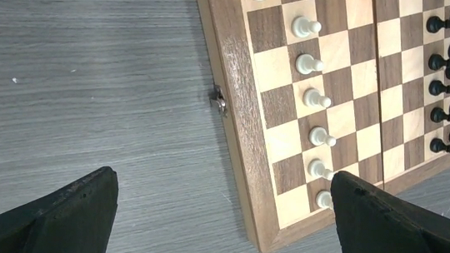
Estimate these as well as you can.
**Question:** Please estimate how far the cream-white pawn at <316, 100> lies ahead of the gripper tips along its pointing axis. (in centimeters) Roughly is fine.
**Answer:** The cream-white pawn at <316, 100> is 13 cm ahead.

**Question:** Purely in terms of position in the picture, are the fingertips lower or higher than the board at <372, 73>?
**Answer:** The fingertips are lower in the picture.

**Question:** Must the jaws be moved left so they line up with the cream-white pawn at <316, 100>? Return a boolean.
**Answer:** false

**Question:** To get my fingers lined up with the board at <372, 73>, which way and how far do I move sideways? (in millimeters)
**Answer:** That's 132 mm right.

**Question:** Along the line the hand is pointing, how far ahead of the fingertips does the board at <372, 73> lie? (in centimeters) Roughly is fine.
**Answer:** Something like 17 cm.

